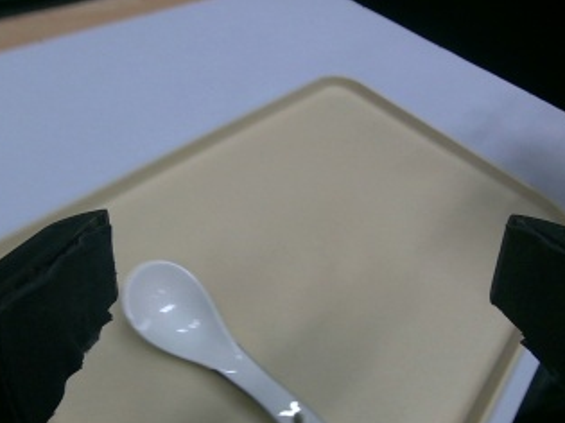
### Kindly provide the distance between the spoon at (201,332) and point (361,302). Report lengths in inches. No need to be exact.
4in.

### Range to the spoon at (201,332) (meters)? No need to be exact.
0.22m.

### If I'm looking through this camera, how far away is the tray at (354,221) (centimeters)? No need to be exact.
30cm.

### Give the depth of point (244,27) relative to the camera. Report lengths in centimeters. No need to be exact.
47cm.

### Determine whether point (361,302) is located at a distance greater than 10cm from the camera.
Yes.

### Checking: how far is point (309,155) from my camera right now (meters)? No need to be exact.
0.34m.

